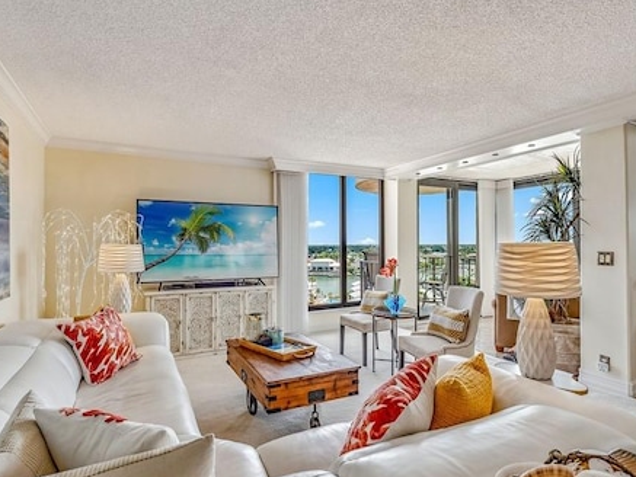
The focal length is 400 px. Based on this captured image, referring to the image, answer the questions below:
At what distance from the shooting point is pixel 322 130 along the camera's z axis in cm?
391

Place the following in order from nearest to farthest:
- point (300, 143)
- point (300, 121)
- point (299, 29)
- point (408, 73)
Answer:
point (299, 29), point (408, 73), point (300, 121), point (300, 143)

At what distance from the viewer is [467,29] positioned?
2.06 m

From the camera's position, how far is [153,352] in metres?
2.79

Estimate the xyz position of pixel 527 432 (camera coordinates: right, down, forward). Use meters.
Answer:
(0.59, 0.55, 1.10)

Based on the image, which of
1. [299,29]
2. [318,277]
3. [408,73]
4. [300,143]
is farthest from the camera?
[318,277]

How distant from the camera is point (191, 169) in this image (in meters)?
4.95

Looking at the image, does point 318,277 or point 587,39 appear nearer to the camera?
point 587,39

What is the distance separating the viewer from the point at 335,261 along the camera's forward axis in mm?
5966

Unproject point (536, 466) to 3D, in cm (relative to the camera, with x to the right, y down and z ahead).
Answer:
(37, 39, 66)

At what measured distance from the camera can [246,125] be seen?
148 inches

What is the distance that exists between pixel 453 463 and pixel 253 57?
2284 mm

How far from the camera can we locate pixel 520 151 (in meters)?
4.15

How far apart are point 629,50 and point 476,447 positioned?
2.45 m

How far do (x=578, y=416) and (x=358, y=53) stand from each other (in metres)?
2.07

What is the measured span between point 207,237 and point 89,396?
2806mm

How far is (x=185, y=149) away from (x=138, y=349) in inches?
101

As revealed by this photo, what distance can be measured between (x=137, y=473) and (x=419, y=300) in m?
5.63

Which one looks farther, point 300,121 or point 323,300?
point 323,300

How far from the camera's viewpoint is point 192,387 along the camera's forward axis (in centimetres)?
345

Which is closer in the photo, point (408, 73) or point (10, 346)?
point (10, 346)

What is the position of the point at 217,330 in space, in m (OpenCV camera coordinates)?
(-1.15, 1.06, 4.58)

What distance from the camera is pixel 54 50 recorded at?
91.5 inches
